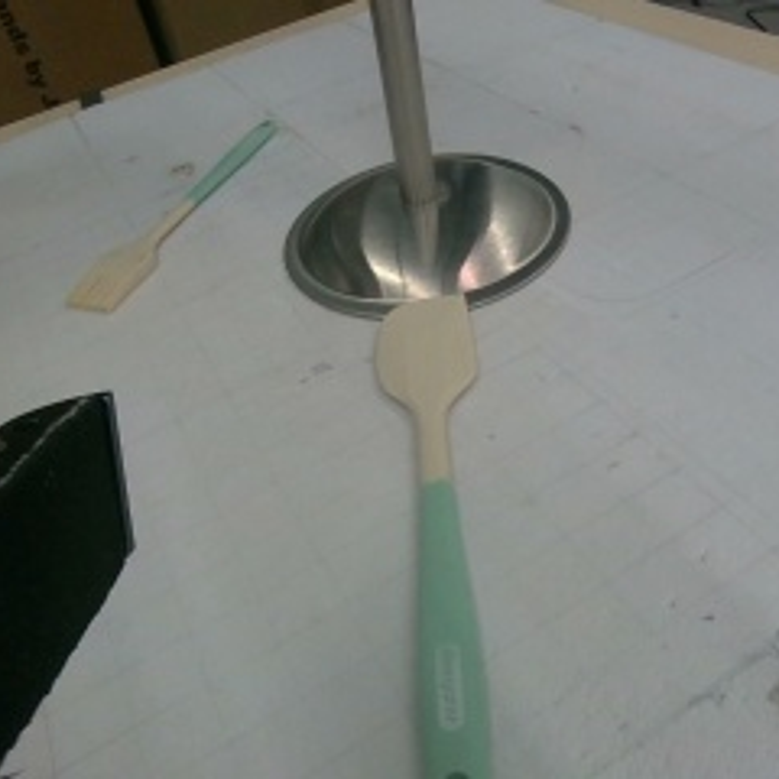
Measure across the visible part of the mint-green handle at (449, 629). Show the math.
Physical size ~ 1.7 cm
Edge pixels: (418, 631), (477, 628)
Size in the image = sqrt((477 - 418)**2 + (631 - 628)**2) = 59 px
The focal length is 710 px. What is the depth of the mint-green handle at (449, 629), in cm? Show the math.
Distance from the camera = focal length * physical size / size in the image = 710 * 1.7 / 59 = 20.5 cm
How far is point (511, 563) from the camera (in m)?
0.221
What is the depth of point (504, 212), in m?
0.356
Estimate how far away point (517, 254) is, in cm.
33.1
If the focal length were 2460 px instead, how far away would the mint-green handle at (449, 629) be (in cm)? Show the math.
Distance from the camera = focal length * physical size / size in the image = 2460 * 1.7 / 59 = 70.9 cm
